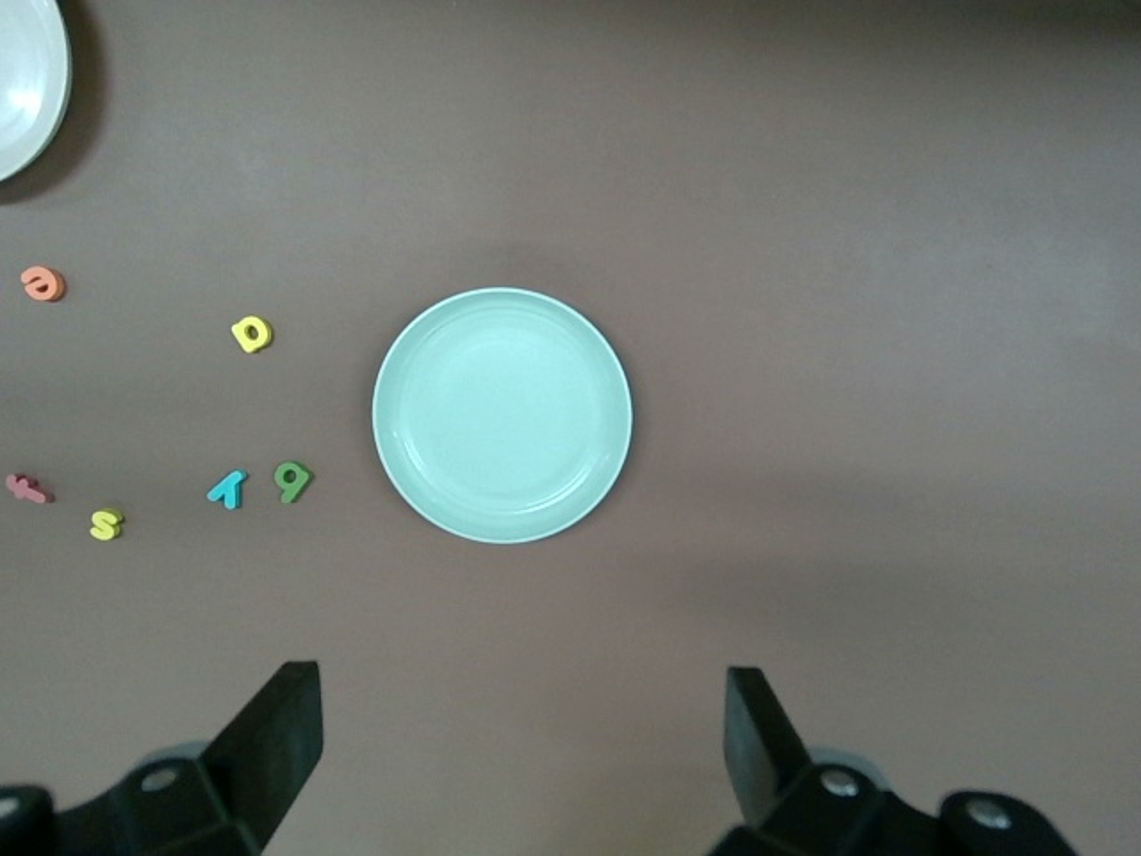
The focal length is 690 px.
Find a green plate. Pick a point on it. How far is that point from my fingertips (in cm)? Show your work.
Where the fingertips would meet: at (529, 682), depth ~ 16.4 cm
Green plate: at (501, 414), depth ~ 55.1 cm
Ahead = object depth - fingertip depth = 55.1 - 16.4 = 38.7 cm
Right of the fingertips ~ -4.7 cm
Down from the fingertips ~ -7.3 cm
Total distance = sqrt(ahead**2 + right**2 + down**2) = sqrt(38.7**2 + (-4.7)**2 + (-7.3)**2) = 39.7 cm
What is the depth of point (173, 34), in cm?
50.1
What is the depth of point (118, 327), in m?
0.540
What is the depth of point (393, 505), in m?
0.568
